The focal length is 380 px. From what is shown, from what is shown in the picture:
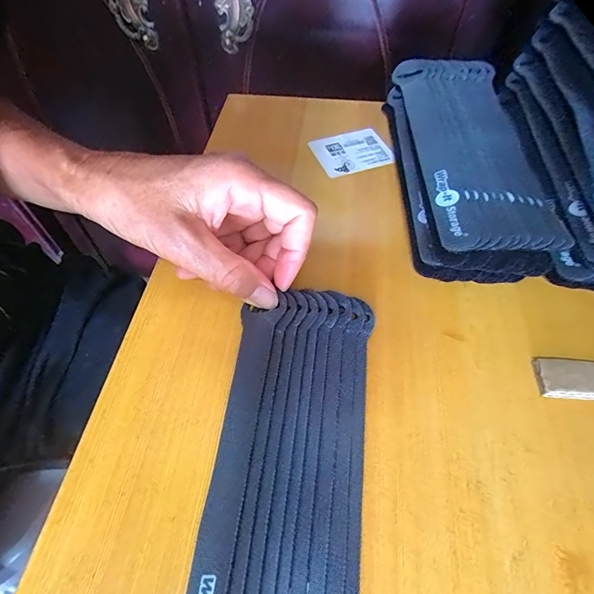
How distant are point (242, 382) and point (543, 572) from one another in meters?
0.145

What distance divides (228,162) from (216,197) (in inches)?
0.71

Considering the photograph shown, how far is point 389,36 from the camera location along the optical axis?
1.374ft

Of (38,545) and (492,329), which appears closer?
(38,545)

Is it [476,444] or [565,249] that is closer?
[476,444]

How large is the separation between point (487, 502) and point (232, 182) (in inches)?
7.31

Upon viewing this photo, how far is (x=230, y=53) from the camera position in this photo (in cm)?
43.9

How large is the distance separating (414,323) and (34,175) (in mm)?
233

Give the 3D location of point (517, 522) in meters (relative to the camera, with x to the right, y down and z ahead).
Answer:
(0.092, 0.094, 0.157)

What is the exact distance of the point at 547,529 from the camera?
0.155 meters

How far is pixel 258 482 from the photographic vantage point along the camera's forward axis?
15.8 cm

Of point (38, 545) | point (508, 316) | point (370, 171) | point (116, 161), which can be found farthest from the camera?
point (370, 171)

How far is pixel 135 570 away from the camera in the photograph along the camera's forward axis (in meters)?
0.149

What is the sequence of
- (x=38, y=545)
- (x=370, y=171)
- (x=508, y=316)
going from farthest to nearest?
(x=370, y=171), (x=508, y=316), (x=38, y=545)

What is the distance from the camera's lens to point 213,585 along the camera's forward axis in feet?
0.461

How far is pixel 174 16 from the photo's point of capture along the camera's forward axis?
1.371 ft

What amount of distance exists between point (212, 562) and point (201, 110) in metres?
0.500

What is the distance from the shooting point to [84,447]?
176 mm

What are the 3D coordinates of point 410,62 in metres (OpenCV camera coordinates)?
(0.098, -0.202, 0.325)

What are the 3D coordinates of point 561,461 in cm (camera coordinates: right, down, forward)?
(11.9, 7.4, 17.1)

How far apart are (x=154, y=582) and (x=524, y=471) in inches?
6.36

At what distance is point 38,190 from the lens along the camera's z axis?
232mm

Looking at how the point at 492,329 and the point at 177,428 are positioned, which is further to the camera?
the point at 492,329
